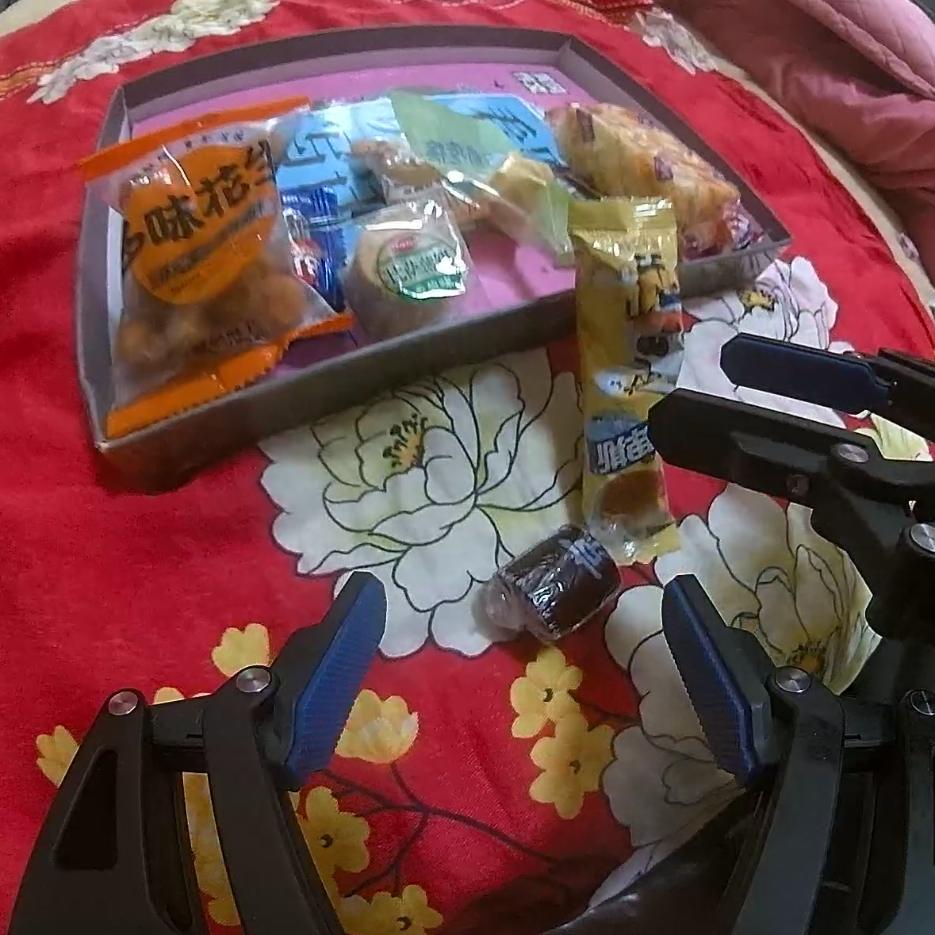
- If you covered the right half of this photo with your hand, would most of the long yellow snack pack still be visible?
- No.
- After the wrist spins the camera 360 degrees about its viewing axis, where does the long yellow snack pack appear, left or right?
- Right.
